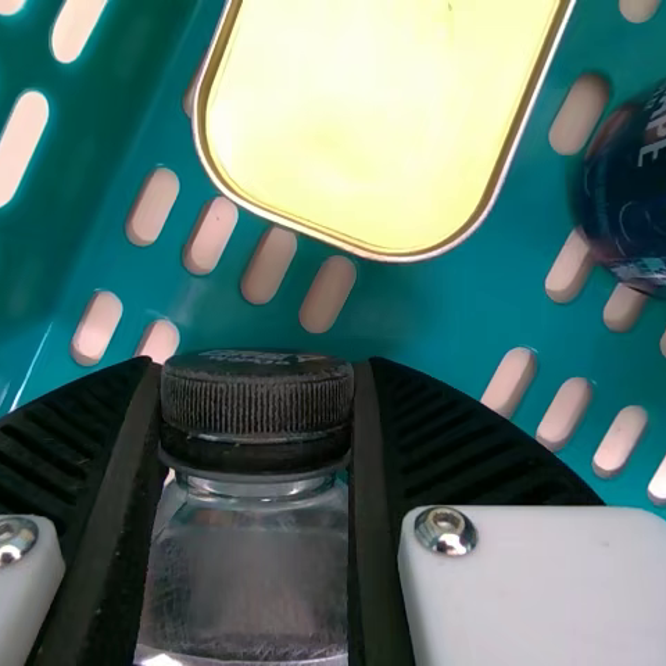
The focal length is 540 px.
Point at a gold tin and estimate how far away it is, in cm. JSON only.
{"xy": [358, 121], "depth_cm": 9.6}
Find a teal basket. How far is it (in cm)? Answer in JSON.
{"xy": [40, 243], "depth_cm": 13.3}
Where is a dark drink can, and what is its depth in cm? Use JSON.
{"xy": [656, 188], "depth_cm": 10.8}
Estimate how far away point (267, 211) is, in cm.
9.6
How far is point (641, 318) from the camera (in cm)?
14.7
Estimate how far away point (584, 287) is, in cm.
14.7
